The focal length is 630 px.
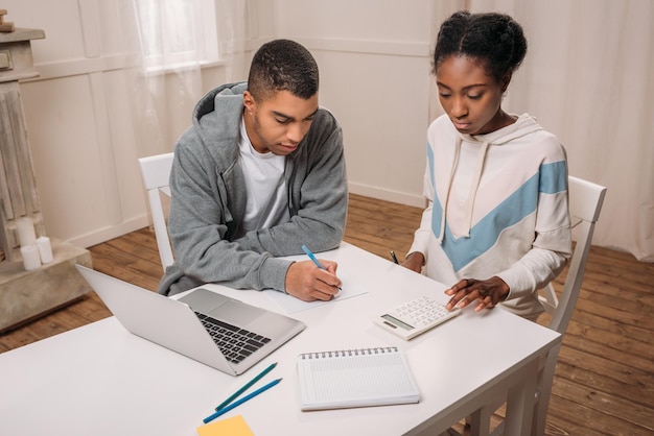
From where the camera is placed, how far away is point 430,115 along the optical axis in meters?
3.41

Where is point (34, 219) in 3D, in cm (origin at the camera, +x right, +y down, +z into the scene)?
(-122, 1, 263)

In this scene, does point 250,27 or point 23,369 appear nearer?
point 23,369

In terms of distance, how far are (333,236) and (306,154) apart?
8.4 inches

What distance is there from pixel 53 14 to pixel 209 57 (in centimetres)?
96

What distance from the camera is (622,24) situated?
282cm

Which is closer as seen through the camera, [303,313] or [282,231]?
[303,313]

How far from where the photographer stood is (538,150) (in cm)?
141

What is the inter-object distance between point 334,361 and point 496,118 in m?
0.75

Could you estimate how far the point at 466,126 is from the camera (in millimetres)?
1410

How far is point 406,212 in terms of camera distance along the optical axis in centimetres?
369

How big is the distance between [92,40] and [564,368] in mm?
2524

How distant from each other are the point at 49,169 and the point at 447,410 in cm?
260

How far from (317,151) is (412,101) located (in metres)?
2.20

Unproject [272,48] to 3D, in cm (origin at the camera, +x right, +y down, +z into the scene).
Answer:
(-12, -38, 141)

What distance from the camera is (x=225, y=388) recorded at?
0.99 meters

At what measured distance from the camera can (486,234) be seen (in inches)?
58.9

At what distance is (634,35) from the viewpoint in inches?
110

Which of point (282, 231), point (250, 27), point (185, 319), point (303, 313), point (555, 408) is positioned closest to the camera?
point (185, 319)

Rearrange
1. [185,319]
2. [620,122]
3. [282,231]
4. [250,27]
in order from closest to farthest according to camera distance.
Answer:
[185,319], [282,231], [620,122], [250,27]

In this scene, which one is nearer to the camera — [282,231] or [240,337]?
[240,337]

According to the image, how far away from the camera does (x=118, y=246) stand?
3270 millimetres

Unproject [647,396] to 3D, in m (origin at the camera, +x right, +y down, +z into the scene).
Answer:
(1.01, 0.57, 2.01)
